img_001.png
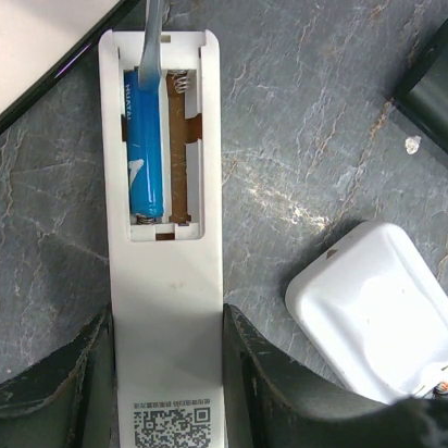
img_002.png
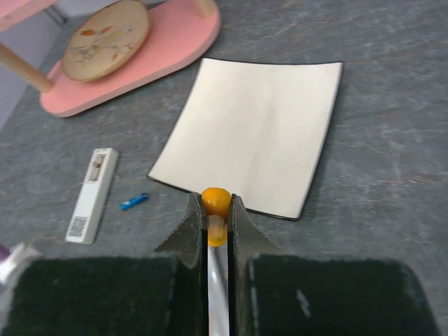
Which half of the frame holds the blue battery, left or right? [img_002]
left

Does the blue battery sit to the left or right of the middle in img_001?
left

